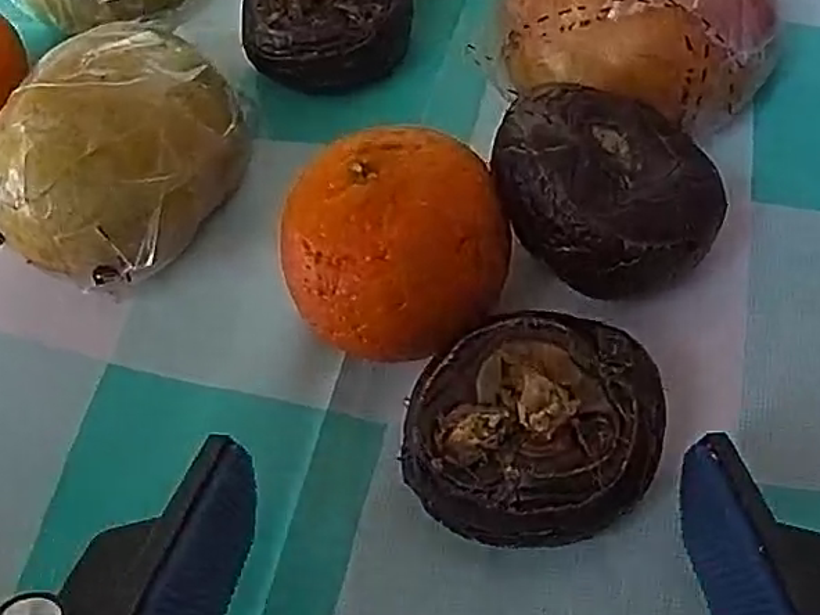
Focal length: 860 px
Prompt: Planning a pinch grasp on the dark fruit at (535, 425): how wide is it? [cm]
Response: 3.7 cm

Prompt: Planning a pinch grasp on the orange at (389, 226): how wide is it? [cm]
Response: 3.4 cm

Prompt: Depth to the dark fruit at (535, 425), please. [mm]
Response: 115 mm

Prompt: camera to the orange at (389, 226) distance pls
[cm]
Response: 12.3 cm

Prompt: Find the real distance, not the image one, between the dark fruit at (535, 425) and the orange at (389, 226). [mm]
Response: 35 mm

